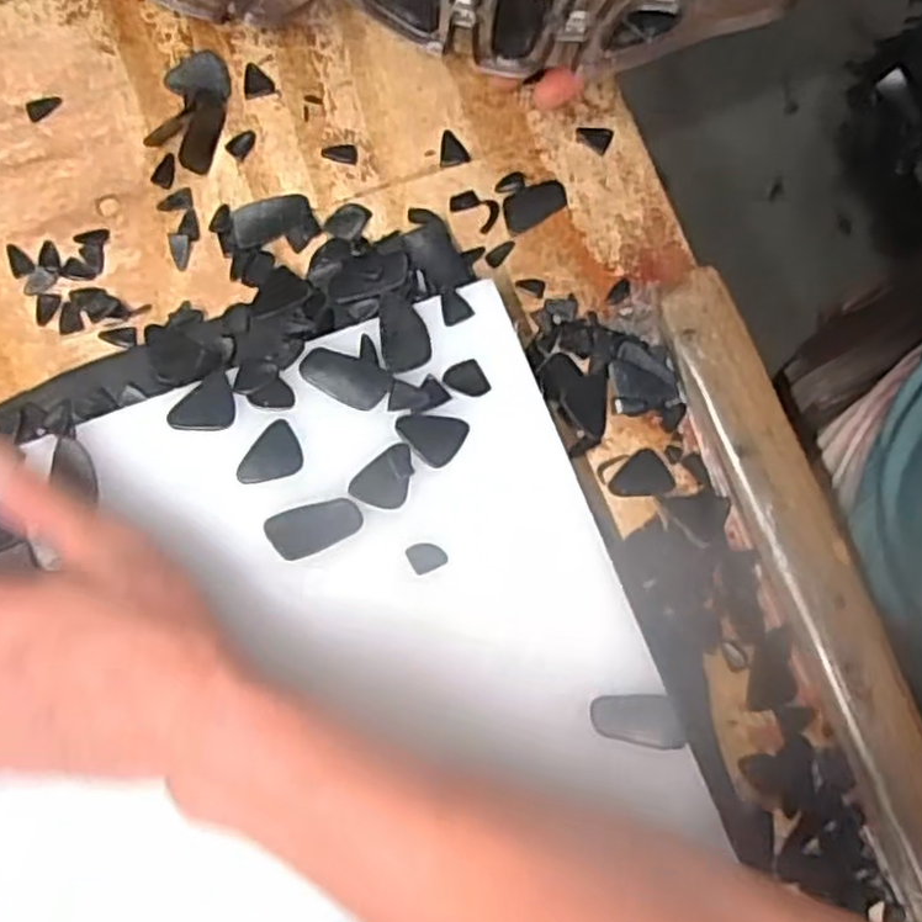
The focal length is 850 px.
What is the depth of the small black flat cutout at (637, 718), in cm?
35.1
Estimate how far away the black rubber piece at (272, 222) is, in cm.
40.6
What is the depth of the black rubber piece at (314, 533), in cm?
35.6
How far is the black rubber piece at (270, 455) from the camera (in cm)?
36.0
